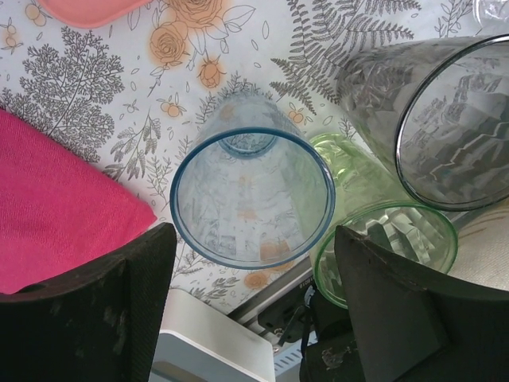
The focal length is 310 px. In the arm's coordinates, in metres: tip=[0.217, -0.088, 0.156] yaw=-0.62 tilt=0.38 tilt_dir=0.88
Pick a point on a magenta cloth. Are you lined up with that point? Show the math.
Magenta cloth: pixel (66, 215)
Spot straight below the gripper: (251, 134)
Offset right in the picture ~ -0.172 m
Offset up in the picture ~ -0.067 m
Picture right, in the arm's axes = (cos(yaw), sin(yaw)) = (cos(-0.62), sin(-0.62)) = (0.814, -0.581)
Picture up, in the arm's axes = (-sin(yaw), cos(yaw)) = (0.581, 0.814)
Move = offset right * picture right + offset up * picture up = -0.172 * (0.814, -0.581) + (-0.067) * (0.581, 0.814) = (-0.179, 0.045) m
Target = tip + move = (0.217, -0.088) + (-0.179, 0.045) = (0.038, -0.043) m
Distance to move = sqrt((-0.179)**2 + 0.045**2) = 0.185 m
Lined up (within 0.02 m)? 0.185 >= 0.02, so no
